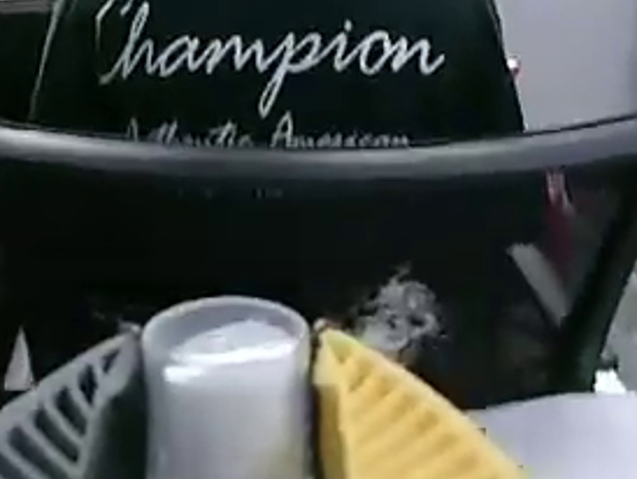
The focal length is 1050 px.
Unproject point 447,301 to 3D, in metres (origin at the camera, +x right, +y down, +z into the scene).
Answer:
(0.088, 0.042, 0.734)

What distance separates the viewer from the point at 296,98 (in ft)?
2.87

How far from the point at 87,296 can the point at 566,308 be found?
33.0 centimetres

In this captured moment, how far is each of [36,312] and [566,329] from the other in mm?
368

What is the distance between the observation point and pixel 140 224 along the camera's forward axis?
0.65 m

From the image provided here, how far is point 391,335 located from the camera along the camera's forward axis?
737 millimetres

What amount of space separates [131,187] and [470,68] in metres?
0.40

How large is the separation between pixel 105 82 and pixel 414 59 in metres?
0.27

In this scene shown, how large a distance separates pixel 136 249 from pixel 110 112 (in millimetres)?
244

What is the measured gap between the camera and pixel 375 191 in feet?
2.06

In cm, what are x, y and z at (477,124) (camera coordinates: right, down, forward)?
(14.1, -10.2, 93.3)

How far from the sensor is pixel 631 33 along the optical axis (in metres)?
2.43

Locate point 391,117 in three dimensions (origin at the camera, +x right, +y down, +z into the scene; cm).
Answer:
(6.3, -10.4, 89.1)

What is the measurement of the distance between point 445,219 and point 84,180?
0.23 m

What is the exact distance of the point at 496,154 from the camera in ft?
2.04

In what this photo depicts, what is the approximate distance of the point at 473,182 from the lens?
0.62 meters

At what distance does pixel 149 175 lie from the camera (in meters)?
0.60

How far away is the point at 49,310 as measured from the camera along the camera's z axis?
2.328 feet
